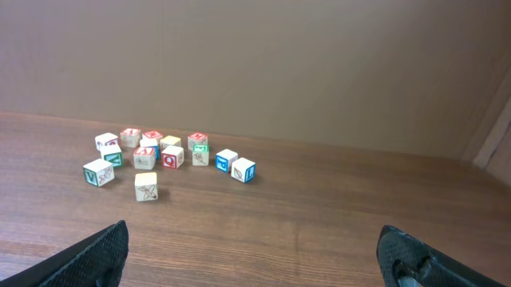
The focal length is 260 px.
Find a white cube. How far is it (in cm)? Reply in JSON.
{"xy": [98, 170], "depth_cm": 39.7}
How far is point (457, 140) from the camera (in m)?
0.630
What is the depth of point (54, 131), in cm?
55.9
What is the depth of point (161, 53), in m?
0.565
